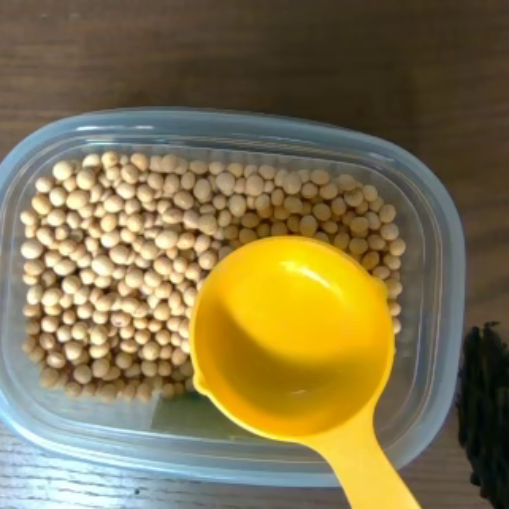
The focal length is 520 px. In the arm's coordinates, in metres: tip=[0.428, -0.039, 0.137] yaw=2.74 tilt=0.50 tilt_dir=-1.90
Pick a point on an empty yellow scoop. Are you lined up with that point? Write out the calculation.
Empty yellow scoop: at (294, 340)
Where the gripper would land: (194, 341)
Gap right in the picture: about 0.034 m
Gap up in the picture: about -0.001 m
Picture right, in the arm's axes = (cos(yaw), sin(yaw)) = (cos(2.74), sin(2.74)) = (-0.920, 0.391)
Picture up, in the arm's axes = (-sin(yaw), cos(yaw)) = (-0.391, -0.920)
Move = gap right * picture right + gap up * picture up = 0.034 * (-0.920, 0.391) + (-0.001) * (-0.391, -0.920) = (-0.031, 0.014) m
Goal = tip + move = (0.428, -0.039) + (-0.031, 0.014) = (0.397, -0.025) m
Distance to move = sqrt((-0.031)^2 + 0.014^2) = 0.034 m
Lined up (within 0.02 m)? 0.034 >= 0.02, so no
